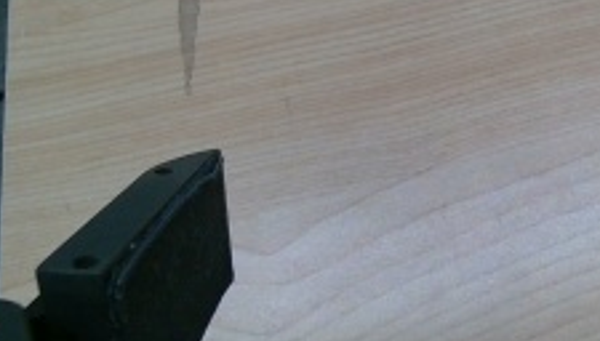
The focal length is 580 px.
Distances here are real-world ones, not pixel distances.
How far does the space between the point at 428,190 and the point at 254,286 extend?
0.222 feet

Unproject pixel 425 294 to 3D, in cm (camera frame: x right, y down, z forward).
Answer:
(4.1, 4.0, 18.4)

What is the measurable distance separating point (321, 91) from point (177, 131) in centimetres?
5.7

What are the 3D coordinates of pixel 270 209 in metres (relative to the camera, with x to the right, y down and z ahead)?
(-0.009, 0.014, 0.210)

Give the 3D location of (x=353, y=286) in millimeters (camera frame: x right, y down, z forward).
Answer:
(18, 39, 192)

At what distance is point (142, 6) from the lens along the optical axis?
0.853 ft

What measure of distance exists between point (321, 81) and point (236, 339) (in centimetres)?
9.8

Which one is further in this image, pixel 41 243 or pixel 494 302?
pixel 41 243

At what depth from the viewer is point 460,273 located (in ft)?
0.602

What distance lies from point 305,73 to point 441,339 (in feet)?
0.366

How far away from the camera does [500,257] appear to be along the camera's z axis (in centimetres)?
18.1

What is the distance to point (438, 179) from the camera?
197 millimetres

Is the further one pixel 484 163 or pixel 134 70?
pixel 134 70

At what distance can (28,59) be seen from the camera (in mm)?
264

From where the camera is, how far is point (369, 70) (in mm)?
219

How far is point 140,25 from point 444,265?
0.162 m

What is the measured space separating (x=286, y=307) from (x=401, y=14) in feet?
0.391

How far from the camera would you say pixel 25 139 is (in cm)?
24.8

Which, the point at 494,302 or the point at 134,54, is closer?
the point at 494,302

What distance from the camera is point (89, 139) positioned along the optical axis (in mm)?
241

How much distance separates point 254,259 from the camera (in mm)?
205
